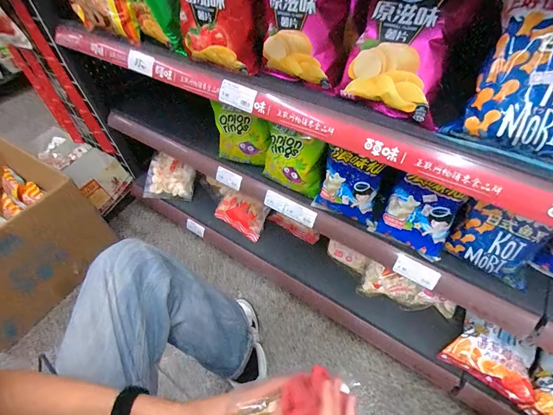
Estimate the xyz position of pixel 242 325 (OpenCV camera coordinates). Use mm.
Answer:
(-85, 292, 737)

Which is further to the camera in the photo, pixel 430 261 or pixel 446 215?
pixel 430 261

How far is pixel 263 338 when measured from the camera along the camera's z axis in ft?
2.933

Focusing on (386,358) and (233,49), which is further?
(386,358)

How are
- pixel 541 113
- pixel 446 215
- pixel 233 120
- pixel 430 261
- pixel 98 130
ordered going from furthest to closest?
pixel 98 130, pixel 233 120, pixel 430 261, pixel 446 215, pixel 541 113

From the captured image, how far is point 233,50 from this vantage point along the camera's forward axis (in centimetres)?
53.0

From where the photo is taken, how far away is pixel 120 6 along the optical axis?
26.87 inches

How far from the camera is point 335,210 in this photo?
643 millimetres

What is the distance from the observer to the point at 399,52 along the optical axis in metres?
0.380

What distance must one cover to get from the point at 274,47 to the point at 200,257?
0.844m

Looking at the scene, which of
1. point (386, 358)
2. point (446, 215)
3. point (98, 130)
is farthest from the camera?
point (98, 130)

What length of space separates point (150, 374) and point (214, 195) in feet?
2.377

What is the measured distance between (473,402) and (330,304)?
39.7cm

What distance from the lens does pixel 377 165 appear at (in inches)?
19.65

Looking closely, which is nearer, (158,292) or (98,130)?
(158,292)

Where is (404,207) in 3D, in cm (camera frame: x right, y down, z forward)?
(22.8, 0.0, 53.0)

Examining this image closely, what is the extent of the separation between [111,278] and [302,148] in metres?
0.416

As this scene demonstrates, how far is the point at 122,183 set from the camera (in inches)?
48.12

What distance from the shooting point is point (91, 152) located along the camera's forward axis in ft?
4.133

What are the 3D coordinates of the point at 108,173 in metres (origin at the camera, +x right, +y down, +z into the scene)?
(-0.676, -0.135, 1.191)

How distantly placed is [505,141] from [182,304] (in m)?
0.577

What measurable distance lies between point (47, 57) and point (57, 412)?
3.611 ft

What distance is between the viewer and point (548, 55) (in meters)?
0.301
